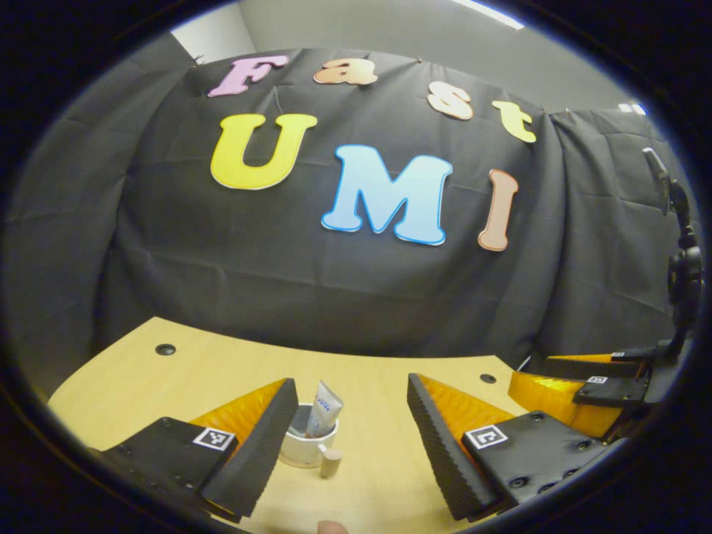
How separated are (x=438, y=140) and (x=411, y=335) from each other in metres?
0.854

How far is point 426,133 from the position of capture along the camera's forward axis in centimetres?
76.9

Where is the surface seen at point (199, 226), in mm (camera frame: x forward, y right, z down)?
(669, -531, -160)

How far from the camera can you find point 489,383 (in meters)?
0.522

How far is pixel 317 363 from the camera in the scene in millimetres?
562

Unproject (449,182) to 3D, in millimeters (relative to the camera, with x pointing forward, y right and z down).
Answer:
(758, 338, -348)

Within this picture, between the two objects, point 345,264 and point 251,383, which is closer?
point 251,383

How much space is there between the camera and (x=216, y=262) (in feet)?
2.306

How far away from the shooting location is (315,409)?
0.839 feet

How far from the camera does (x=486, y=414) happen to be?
77 mm

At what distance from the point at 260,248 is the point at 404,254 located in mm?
478

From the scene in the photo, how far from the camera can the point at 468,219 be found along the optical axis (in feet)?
2.546

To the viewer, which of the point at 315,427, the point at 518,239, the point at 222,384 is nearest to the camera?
the point at 315,427

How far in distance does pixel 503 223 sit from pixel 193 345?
1.113 metres

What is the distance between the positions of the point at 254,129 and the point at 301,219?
17.12 inches

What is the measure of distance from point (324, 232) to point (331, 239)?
1.38 inches

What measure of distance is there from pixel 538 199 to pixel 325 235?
3.114 feet

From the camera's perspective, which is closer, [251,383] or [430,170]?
[251,383]

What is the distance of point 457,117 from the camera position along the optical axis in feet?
2.468

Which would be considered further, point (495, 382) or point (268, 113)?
point (268, 113)

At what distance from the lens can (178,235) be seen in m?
0.655

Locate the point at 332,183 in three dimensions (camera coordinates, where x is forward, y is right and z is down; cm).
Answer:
(73.7, -7.6, -31.3)

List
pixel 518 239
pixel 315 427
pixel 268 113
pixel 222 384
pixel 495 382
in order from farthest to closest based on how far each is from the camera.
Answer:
1. pixel 518 239
2. pixel 268 113
3. pixel 495 382
4. pixel 222 384
5. pixel 315 427
